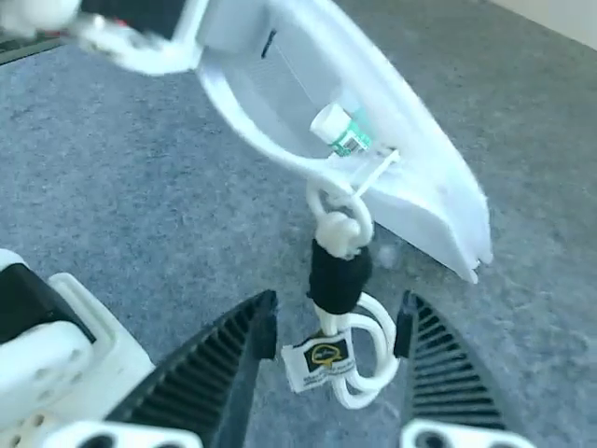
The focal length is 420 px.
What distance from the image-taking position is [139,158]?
387 mm

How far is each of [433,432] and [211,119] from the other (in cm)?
39.3

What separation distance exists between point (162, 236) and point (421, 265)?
19.3 centimetres

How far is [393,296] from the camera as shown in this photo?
27.8 centimetres

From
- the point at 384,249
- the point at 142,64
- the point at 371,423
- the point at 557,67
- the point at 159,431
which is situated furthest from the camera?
the point at 557,67

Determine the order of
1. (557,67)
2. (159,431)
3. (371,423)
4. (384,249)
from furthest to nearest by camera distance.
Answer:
1. (557,67)
2. (384,249)
3. (371,423)
4. (159,431)

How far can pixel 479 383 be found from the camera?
0.297ft

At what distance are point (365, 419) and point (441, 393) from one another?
0.521ft

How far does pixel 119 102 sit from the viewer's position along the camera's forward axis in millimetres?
450

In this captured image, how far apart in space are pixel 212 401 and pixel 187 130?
1.187 feet

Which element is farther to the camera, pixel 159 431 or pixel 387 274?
pixel 387 274

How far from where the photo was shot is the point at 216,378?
3.74 inches

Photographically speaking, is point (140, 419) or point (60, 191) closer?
point (140, 419)

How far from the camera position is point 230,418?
8.8cm

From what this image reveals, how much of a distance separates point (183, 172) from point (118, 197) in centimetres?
5.7

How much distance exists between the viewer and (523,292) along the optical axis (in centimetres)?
27.7

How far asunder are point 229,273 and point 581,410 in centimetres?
22.6

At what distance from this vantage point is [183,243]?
1.039ft

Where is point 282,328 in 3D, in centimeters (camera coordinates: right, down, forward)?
(-1.8, 6.6, 26.8)

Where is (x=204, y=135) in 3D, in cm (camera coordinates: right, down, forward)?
(-10.2, -8.5, 40.4)

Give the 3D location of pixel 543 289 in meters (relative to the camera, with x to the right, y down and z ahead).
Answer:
(0.153, 0.043, 0.278)

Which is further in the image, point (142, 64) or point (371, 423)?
point (371, 423)

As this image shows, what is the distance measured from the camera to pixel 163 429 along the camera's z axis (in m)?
0.079
